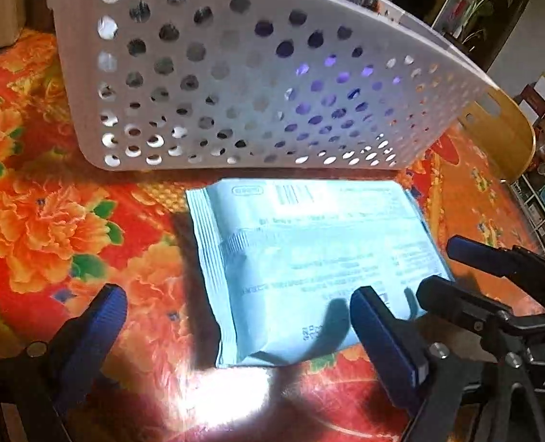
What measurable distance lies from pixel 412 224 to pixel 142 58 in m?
0.172

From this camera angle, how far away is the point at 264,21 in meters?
0.091

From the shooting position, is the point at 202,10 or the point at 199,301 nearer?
the point at 202,10

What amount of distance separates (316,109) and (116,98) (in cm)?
9.7

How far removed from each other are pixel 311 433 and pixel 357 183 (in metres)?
0.140

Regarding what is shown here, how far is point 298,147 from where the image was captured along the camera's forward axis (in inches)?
6.82

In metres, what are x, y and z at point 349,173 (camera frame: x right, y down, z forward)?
(0.063, -0.038, 0.235)

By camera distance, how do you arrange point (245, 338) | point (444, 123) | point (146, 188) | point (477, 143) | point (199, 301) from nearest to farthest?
point (245, 338) < point (199, 301) < point (146, 188) < point (444, 123) < point (477, 143)

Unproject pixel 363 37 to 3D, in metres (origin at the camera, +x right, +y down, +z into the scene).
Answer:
(0.042, -0.077, 0.106)

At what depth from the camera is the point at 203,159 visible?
159mm

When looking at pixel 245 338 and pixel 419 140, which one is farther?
pixel 419 140

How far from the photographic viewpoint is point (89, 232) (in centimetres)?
13.4

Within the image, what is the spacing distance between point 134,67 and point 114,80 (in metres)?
0.011

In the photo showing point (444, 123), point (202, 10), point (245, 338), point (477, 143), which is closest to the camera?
point (202, 10)

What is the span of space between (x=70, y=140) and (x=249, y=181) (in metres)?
0.127

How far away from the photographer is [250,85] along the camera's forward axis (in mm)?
118

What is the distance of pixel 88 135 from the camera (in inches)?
4.75

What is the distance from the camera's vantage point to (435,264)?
16.3 cm

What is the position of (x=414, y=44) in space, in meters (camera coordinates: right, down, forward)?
(0.072, -0.083, 0.114)

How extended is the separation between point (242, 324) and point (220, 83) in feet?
0.325

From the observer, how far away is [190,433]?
102 mm

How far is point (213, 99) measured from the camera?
12.2 cm

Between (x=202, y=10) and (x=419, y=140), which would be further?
(x=419, y=140)
